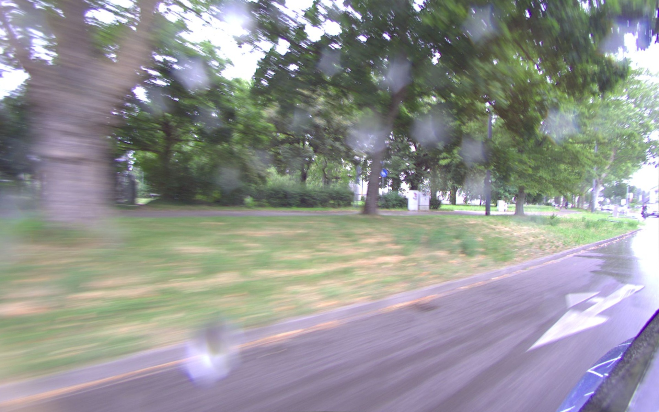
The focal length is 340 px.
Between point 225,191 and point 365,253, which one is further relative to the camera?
point 225,191

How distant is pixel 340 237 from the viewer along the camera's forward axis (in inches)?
337

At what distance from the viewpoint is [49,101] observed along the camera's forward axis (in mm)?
5024

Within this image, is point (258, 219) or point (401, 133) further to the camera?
point (401, 133)

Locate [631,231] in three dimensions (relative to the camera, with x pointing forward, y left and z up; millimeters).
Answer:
(17972, -16133, -1503)

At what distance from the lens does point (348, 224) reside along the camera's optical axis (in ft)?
34.4

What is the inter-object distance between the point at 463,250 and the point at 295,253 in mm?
4738

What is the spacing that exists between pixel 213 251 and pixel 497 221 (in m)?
14.1

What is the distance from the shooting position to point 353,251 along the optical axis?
7479 mm

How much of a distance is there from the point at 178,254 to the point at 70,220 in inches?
65.3

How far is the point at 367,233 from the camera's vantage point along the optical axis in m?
9.35

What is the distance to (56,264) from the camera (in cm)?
467

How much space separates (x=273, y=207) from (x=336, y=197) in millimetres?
5212

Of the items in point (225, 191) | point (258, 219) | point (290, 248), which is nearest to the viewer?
point (290, 248)

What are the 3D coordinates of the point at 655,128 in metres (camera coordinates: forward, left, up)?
(40.27, -39.00, 8.33)

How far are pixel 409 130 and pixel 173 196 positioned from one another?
12059mm

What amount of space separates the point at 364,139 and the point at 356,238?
17.2m

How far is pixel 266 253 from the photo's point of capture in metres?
6.27

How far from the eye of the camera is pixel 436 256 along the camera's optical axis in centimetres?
788

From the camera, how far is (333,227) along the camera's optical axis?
9.57 metres

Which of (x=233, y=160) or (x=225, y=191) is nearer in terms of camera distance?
(x=225, y=191)

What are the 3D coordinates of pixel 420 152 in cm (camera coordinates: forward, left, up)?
(2747, -768, 383)

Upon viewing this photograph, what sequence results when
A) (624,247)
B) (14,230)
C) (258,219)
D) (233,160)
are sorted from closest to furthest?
(14,230), (258,219), (624,247), (233,160)
